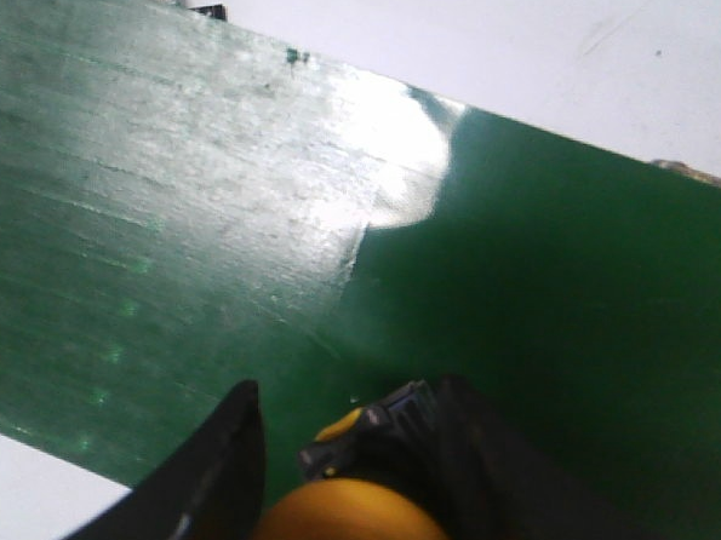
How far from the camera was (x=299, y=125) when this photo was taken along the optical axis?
0.180 meters

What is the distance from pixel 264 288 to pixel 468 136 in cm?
7.6

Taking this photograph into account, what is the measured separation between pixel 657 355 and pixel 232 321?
0.412 ft

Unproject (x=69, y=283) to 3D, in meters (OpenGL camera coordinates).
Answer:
(-0.092, -0.004, -0.187)

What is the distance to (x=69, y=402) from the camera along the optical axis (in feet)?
0.621

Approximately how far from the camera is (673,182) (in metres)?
0.173

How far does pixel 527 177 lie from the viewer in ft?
0.576

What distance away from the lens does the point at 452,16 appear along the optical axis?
0.247m

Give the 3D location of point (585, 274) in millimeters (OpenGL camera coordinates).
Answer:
(65, -1, -176)

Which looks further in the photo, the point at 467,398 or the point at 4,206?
the point at 4,206

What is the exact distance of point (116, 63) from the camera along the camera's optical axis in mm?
183

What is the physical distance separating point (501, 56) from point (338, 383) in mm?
152

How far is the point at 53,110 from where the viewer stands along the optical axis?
18.5 cm

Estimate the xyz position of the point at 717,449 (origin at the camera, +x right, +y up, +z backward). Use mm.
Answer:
(102, -52, -175)

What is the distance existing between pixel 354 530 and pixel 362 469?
0.071 ft

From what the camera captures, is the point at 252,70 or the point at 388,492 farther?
the point at 252,70

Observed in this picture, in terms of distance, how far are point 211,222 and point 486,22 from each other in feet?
0.474

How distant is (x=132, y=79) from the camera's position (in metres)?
0.183

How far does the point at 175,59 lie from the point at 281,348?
0.309 feet

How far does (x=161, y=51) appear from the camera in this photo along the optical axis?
0.596 feet
